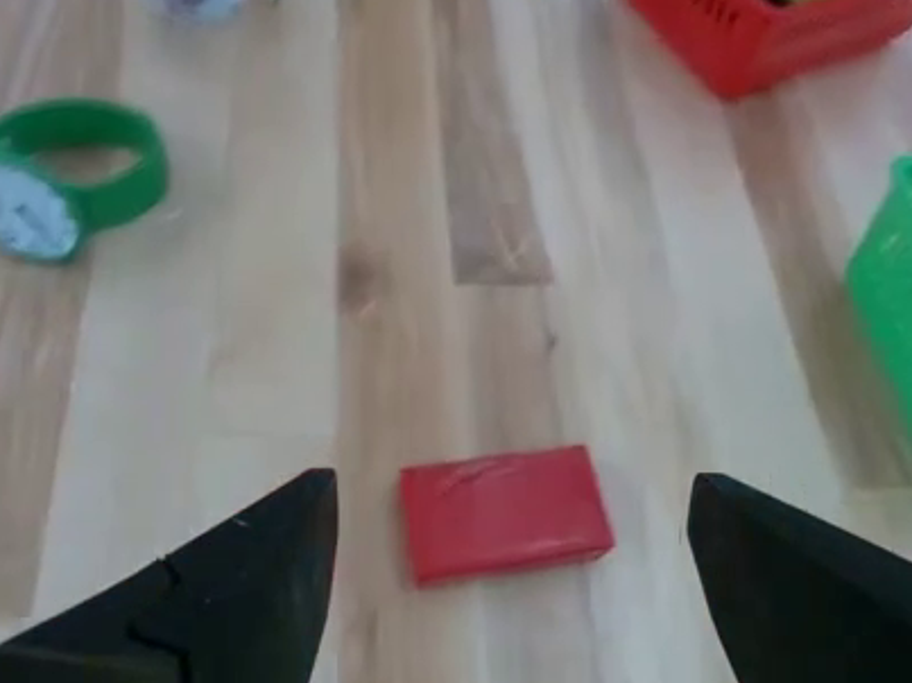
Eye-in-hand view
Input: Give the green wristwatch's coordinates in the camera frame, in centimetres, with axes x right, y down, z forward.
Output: (-13.9, -5.5, 24.6)
